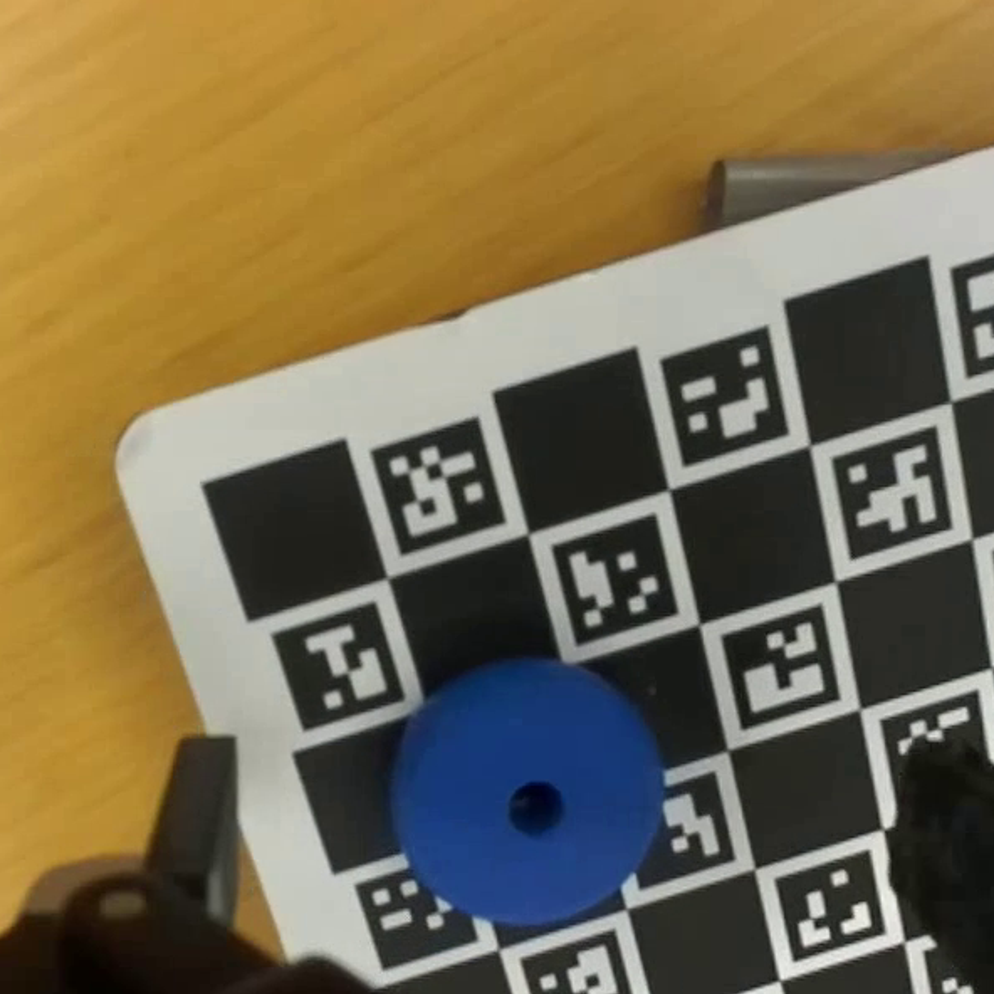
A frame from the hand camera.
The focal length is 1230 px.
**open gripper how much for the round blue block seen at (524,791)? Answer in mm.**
37 mm

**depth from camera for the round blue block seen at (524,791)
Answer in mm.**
175 mm

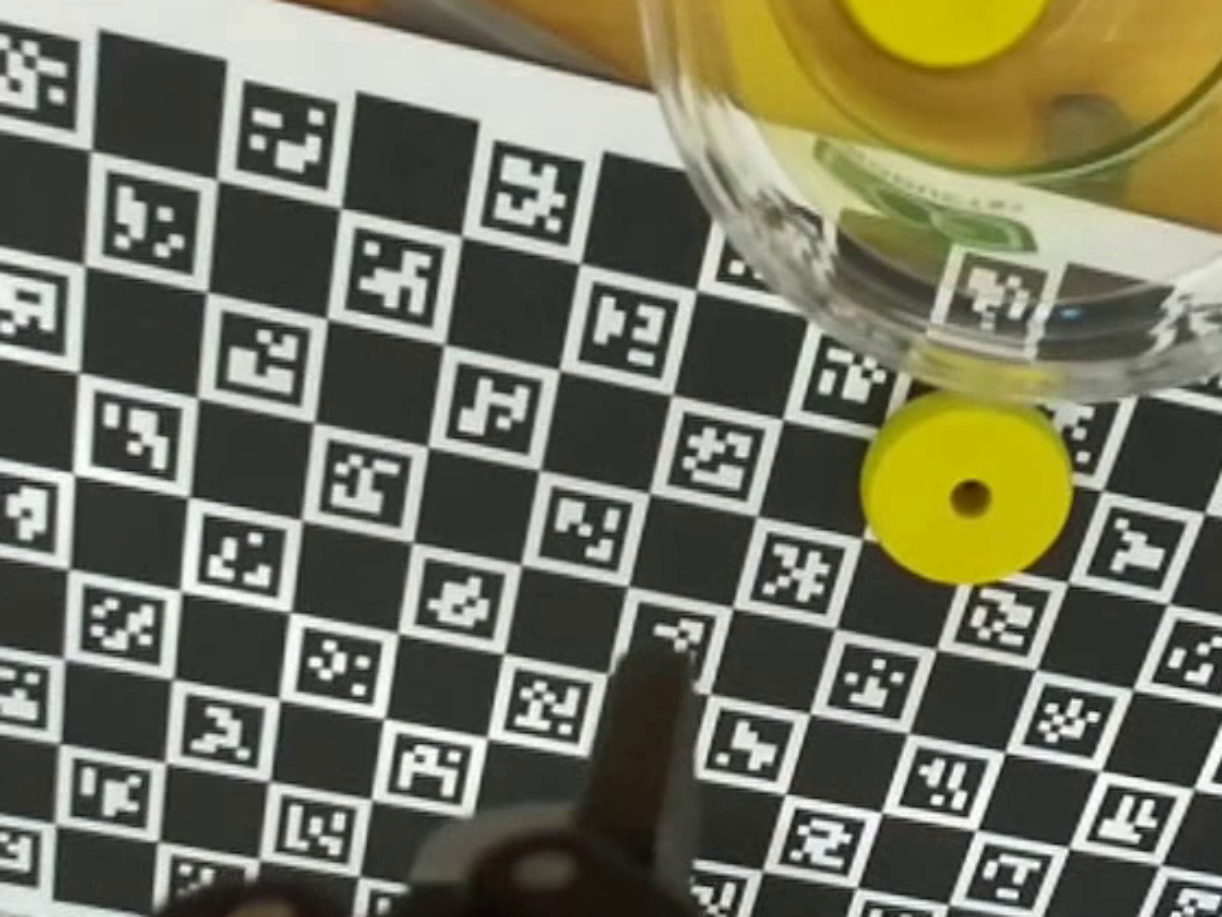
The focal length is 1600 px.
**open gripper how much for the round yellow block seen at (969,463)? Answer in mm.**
37 mm

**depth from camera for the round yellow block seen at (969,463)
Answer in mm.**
277 mm

